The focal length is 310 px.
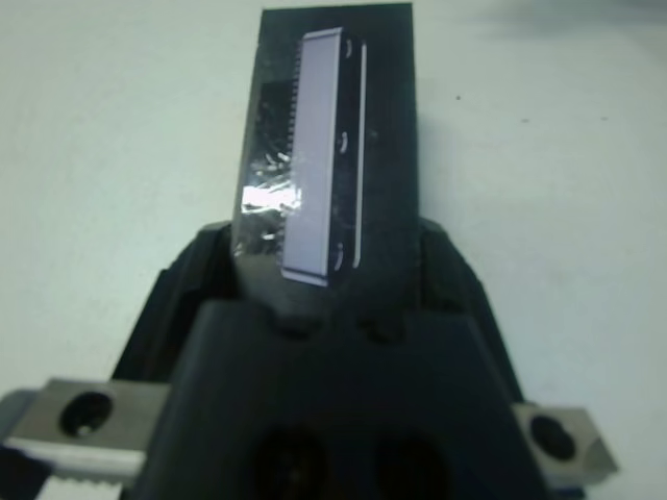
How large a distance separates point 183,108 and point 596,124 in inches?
7.52

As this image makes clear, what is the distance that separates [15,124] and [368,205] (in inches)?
8.45

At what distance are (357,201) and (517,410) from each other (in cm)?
6.2

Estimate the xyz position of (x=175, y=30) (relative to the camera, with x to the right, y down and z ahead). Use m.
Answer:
(-0.083, -0.129, 0.177)

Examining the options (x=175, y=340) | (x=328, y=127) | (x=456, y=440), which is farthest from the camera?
(x=328, y=127)

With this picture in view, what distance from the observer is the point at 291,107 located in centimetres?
10.1

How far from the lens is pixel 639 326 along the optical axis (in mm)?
104

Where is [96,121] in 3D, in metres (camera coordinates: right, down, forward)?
(-0.119, -0.070, 0.164)

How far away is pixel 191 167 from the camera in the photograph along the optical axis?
146 mm

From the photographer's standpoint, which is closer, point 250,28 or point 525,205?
point 525,205

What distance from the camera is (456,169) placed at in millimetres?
129

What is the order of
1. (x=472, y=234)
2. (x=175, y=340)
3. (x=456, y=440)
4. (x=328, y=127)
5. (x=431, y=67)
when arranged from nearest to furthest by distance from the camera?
(x=456, y=440)
(x=175, y=340)
(x=328, y=127)
(x=472, y=234)
(x=431, y=67)

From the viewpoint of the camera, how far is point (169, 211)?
140 mm

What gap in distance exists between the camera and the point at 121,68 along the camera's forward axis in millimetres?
173

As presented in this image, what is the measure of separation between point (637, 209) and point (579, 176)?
2.4 cm

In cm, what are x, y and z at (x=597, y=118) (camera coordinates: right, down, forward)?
(12.0, -5.7, 12.8)

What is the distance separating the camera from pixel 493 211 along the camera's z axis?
122 mm

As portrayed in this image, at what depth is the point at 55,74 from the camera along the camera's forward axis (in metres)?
0.180

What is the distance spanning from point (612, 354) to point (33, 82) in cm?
31.6

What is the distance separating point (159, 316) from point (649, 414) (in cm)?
15.6

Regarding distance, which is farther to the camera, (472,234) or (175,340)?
(472,234)

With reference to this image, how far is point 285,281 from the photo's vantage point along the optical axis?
0.090 meters

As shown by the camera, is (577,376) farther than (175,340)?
Yes
